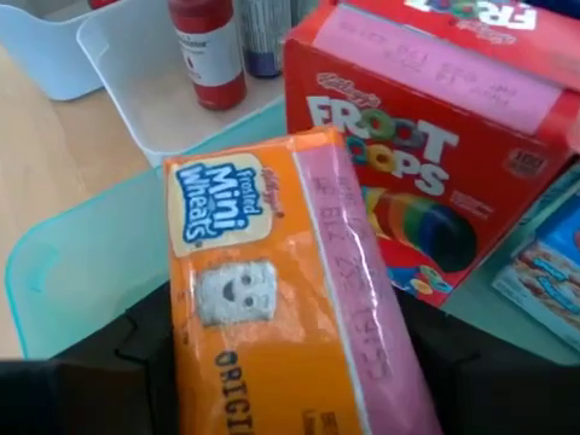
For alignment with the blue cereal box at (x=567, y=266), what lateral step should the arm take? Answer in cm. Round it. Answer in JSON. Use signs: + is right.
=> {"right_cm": 11}
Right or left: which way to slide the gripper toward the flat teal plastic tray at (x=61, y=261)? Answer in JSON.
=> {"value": "left"}
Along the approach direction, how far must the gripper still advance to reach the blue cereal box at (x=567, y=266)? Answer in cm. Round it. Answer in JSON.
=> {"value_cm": 3}
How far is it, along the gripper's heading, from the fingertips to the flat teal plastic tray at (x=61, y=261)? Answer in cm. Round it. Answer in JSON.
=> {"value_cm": 4}
